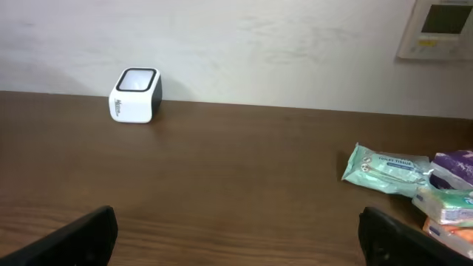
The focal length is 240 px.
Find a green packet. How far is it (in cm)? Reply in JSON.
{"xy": [389, 173], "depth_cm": 34.4}
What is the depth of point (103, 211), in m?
0.09
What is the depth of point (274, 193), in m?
0.35
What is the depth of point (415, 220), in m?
0.31
